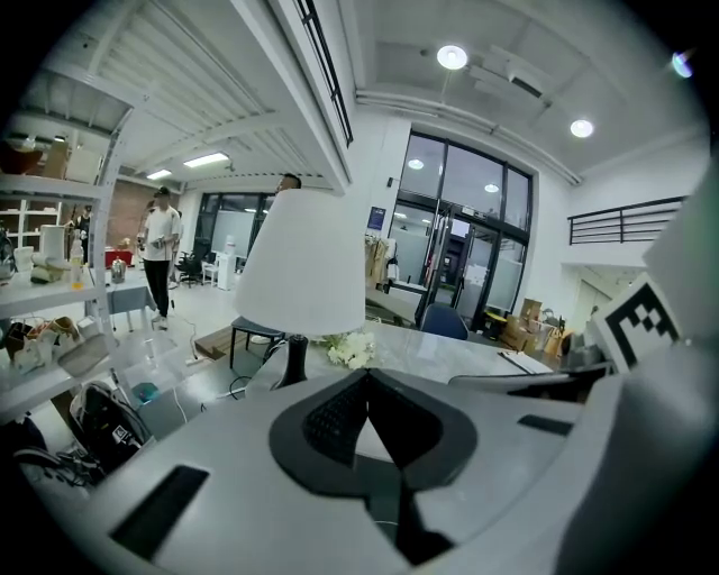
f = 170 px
**Give the 3D distance separating the lamp near [298, 270] and the surface at [461, 362].**
67 centimeters

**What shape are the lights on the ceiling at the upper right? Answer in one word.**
Round

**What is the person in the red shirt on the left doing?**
The person on the left is wearing a white shirt, not a red one, and is standing with their hands in front of them.

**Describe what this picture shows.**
A fisheye view over a dark gripper shows a bright indoor workspace with a white-shaded table lamp, shelves of items on the left, a standing person, and tall glass doors in the background.

